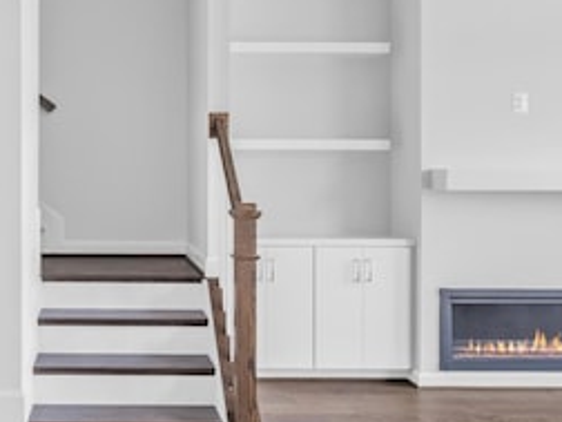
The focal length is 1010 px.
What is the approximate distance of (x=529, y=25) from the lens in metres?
6.22

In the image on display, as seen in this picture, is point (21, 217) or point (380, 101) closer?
point (21, 217)

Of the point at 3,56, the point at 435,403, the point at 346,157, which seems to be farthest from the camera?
the point at 346,157

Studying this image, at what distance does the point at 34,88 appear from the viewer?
4755 mm

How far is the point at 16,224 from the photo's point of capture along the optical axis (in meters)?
4.10

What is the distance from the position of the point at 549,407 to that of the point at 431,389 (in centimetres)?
69

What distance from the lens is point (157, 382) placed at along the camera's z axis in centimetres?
452

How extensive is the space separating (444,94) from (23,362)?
3.14m

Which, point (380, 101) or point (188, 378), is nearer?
point (188, 378)

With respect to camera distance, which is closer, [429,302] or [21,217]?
[21,217]

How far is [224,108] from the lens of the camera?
527cm

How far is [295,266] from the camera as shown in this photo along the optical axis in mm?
6156

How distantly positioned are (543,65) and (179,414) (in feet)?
10.6

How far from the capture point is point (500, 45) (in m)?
6.20

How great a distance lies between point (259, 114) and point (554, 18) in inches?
72.5

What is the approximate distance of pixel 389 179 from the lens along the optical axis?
22.1ft

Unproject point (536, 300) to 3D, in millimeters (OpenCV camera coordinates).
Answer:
(1488, 528, 6246)

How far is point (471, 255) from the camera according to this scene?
6.24 m

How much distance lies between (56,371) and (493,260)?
2.93 m

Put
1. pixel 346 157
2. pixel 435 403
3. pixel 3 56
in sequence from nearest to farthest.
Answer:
pixel 3 56 → pixel 435 403 → pixel 346 157

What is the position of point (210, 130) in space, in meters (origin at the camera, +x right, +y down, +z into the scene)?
(-0.35, -0.39, 4.94)

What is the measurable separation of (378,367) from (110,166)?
6.97 ft

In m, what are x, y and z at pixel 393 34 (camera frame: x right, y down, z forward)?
(0.70, -1.13, 6.62)
